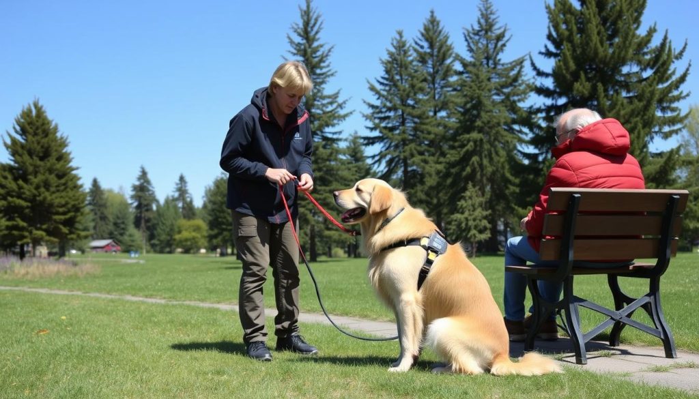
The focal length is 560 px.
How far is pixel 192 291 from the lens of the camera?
13164mm

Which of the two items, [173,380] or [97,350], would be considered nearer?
[173,380]

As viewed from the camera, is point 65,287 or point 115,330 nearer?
point 115,330

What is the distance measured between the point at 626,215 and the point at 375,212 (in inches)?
84.5

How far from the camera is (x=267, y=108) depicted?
16.9ft

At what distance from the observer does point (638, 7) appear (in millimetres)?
31156

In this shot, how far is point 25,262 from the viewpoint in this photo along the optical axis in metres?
21.7

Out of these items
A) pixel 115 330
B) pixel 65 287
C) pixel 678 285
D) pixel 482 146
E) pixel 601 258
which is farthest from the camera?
pixel 482 146

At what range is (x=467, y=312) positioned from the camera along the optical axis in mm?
4277

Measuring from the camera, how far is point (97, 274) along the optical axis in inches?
902

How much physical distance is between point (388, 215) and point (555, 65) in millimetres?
28719

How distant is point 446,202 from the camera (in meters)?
42.8

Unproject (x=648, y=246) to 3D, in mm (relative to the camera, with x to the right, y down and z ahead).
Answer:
(2621, 413, 4902)

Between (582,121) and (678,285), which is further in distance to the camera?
(678,285)

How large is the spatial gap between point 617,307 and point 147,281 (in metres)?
15.6

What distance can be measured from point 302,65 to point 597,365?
3619mm

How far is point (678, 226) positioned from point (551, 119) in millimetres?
28790

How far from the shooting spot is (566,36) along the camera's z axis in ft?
102

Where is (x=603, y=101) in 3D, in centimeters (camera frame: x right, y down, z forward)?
(1298, -498, 2852)

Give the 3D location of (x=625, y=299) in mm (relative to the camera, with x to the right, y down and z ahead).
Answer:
(2666, 969, 5395)

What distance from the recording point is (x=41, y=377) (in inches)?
164

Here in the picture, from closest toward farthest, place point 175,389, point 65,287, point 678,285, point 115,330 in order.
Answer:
1. point 175,389
2. point 115,330
3. point 678,285
4. point 65,287

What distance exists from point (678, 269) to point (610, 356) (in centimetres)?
1232
